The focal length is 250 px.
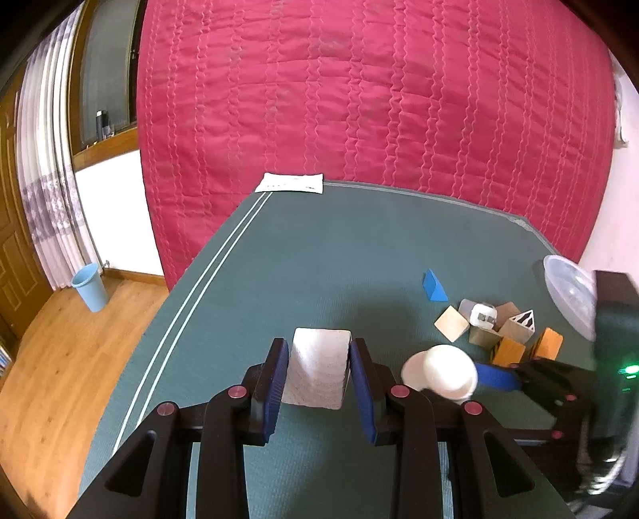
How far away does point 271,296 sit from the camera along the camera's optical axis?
0.859 feet

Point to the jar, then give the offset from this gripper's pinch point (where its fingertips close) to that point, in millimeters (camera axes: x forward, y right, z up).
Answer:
(445,369), offset (30, 95, -33)

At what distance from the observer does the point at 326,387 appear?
0.354 ft

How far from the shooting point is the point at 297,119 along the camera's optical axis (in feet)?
1.631

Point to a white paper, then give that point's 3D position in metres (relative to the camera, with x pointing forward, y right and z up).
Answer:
[290,183], at (0.532, -0.072, 0.224)

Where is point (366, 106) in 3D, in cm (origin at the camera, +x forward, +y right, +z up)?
(46.9, 10.6, 41.0)

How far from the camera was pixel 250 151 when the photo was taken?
0.547 meters

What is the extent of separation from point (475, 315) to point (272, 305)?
0.207 meters

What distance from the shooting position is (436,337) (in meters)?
0.226

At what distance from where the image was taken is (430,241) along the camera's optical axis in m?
0.376

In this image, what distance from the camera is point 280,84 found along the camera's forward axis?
0.445 metres

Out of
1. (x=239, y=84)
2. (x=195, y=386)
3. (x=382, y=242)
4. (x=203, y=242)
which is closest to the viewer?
(x=195, y=386)

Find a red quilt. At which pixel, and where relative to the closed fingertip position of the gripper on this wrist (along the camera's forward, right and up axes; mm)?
(360, 100), offset (329, 91, 458)

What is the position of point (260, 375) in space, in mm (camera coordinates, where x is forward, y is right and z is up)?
(84, -22, -35)

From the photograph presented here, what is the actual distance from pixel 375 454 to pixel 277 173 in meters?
0.611

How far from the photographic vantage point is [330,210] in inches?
17.37

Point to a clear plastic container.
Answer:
(569, 296)

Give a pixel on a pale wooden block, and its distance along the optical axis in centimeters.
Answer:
(318, 367), 11.2 centimeters

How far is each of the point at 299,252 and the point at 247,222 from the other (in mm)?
127

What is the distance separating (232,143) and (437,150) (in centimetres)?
52.7

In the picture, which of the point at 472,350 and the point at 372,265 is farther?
the point at 372,265

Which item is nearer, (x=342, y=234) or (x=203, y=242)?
(x=342, y=234)

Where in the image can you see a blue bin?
[90, 286]
